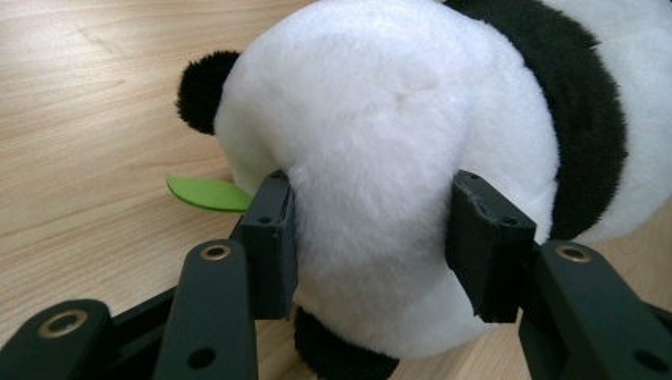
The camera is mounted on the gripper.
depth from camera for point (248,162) 10.8 centimetres
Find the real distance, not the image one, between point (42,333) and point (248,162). 6.6 centimetres
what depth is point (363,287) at 9.0 centimetres
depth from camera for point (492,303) 7.1 centimetres
